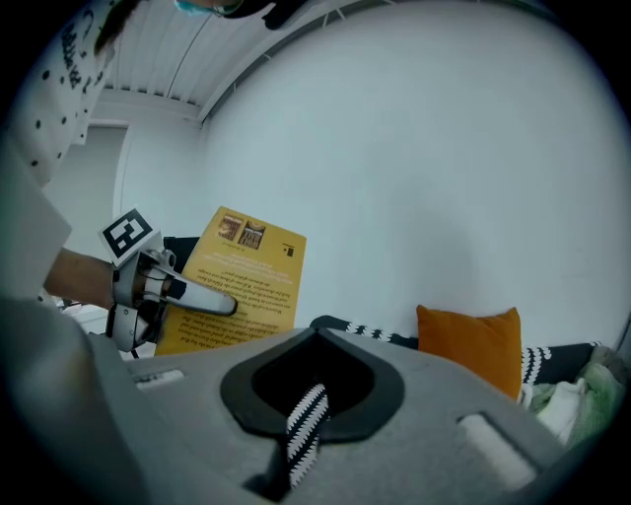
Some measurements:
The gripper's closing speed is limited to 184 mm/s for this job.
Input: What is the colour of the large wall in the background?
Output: White.
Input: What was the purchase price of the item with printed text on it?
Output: The photo cannot show that.
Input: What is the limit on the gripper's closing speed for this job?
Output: 184 mm/s.
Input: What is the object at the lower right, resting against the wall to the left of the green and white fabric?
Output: A cushion.
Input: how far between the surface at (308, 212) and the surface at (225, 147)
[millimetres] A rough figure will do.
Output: Around 1223 millimeters
